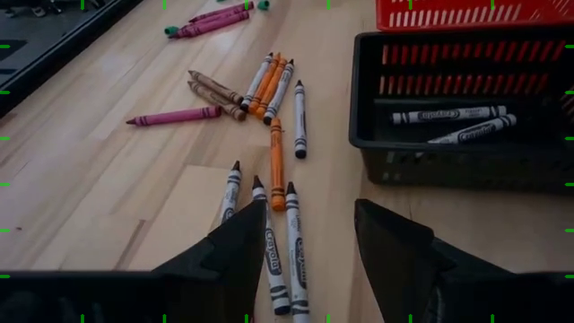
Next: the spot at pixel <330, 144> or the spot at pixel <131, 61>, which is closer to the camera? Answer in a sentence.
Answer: Weighing the spot at pixel <330, 144> against the spot at pixel <131, 61> for camera distance, the nearer is the spot at pixel <330, 144>.
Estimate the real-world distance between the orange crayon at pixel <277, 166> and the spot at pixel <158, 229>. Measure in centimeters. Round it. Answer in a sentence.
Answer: The real-world distance between the orange crayon at pixel <277, 166> and the spot at pixel <158, 229> is approximately 9 cm.
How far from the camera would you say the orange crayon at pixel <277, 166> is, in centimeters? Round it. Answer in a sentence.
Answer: The orange crayon at pixel <277, 166> lies at roughly 21 cm from the camera.
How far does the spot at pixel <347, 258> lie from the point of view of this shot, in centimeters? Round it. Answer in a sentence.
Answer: The spot at pixel <347, 258> has a depth from the camera of 16 cm.
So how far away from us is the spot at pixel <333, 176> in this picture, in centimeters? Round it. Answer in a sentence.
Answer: From the viewpoint of this photo, the spot at pixel <333, 176> is 20 cm away.
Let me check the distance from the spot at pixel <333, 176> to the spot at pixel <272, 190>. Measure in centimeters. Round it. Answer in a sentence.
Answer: The real-world distance between the spot at pixel <333, 176> and the spot at pixel <272, 190> is approximately 4 cm.
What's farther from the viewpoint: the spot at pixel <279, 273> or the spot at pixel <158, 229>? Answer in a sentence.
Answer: Of the pair the spot at pixel <279, 273> and the spot at pixel <158, 229>, the one farther out is the spot at pixel <158, 229>.
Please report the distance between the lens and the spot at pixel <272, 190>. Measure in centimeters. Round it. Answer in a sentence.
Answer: The camera depth at the spot at pixel <272, 190> is 20 cm.
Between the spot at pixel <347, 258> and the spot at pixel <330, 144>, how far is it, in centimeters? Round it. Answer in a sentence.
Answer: As the crow flies, the spot at pixel <330, 144> to the spot at pixel <347, 258> is 9 cm.
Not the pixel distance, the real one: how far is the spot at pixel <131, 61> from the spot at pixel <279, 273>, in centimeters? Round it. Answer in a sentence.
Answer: The 3D distance between the spot at pixel <131, 61> and the spot at pixel <279, 273> comes to 33 cm.
